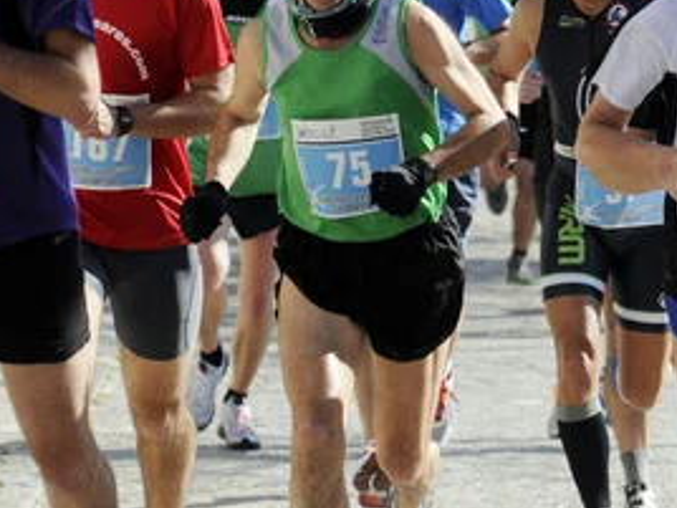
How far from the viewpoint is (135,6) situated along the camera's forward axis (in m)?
8.73

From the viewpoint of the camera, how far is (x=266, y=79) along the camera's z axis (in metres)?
8.66

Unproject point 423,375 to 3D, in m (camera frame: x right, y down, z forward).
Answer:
(0.21, 0.30, 8.79)

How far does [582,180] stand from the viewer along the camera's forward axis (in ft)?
33.6

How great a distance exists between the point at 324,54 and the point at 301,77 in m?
0.08

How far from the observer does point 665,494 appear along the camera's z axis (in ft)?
38.1

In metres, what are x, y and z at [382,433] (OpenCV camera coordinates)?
(0.11, 0.45, 8.98)

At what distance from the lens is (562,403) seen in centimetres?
1022

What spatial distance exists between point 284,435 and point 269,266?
2.60 ft

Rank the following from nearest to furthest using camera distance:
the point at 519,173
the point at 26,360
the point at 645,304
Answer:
the point at 26,360 < the point at 645,304 < the point at 519,173

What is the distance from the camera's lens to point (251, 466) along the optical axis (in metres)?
12.3

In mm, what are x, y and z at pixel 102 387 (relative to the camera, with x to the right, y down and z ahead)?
(-941, 534, 14277)

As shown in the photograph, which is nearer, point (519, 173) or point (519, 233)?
point (519, 173)

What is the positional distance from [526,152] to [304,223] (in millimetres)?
4501

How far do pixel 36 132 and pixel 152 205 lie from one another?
1.75 m

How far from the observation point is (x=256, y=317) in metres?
12.7

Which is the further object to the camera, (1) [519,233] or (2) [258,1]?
(1) [519,233]

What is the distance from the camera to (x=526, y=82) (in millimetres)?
10626

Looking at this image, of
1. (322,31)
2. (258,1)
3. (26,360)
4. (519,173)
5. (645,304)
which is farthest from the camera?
(519,173)

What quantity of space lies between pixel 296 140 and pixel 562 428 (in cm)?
192

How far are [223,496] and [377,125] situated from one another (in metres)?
3.25

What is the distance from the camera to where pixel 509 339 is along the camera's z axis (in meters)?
16.4

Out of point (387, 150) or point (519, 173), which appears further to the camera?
point (519, 173)
